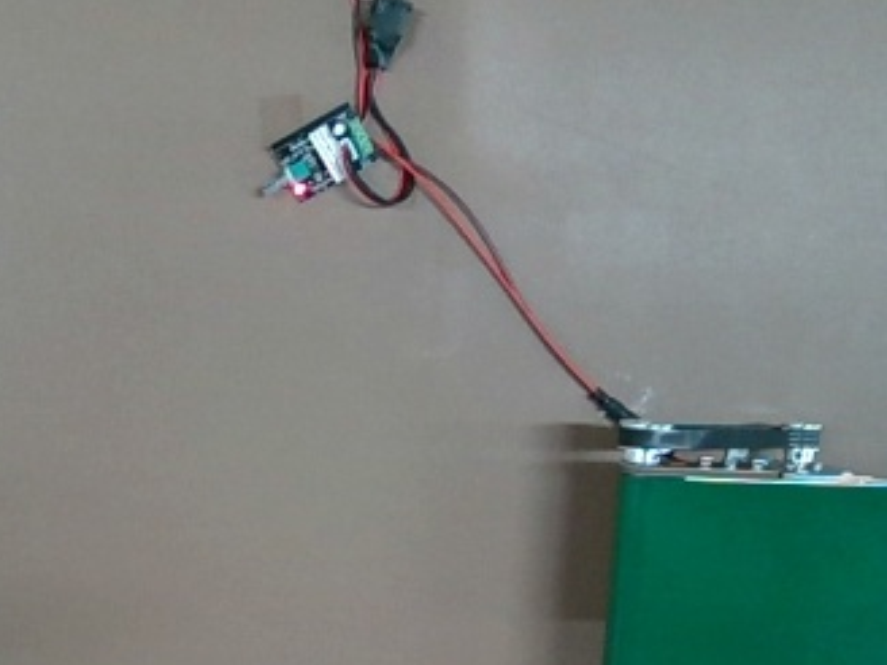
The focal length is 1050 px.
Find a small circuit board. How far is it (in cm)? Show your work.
Position in the image: (317, 158)
Endpoints: (265, 185), (365, 131)
Apparent size = √((365 - 265)² + (185 - 131)²) = 114 px
True size ≈ 6.2 cm
Depth = focal length × true size / apparent size = 1050 × 6.2 / 114 = 57.1 cm
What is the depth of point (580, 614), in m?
0.63
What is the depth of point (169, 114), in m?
0.57
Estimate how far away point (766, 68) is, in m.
0.58
